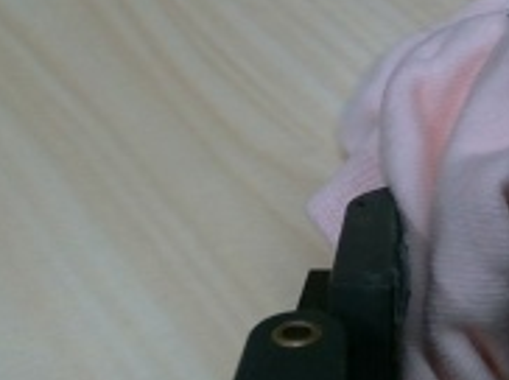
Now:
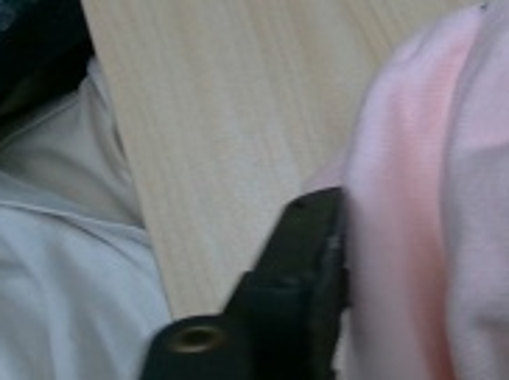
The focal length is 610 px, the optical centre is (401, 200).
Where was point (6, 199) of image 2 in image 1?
out of view
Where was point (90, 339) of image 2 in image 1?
out of view
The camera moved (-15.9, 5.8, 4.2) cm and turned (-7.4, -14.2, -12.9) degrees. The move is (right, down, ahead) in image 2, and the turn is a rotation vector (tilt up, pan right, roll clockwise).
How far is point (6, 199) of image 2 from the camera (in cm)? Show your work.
In image 1: out of view, so can't triangulate
Depth by eye ~ 21.9 cm
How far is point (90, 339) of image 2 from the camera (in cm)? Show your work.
In image 1: out of view, so can't triangulate
Depth by eye ~ 19.1 cm
